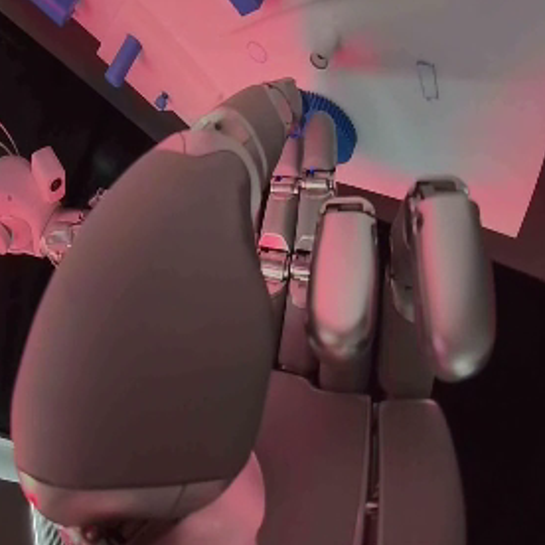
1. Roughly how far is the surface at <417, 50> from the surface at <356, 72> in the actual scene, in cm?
3.7cm
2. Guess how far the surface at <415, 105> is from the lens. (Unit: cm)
11.7cm
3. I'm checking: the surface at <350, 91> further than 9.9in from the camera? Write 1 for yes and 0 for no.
0
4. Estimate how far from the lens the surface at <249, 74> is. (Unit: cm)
16.3cm
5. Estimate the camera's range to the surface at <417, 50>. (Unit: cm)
8.9cm
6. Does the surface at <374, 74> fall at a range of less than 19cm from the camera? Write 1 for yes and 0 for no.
1
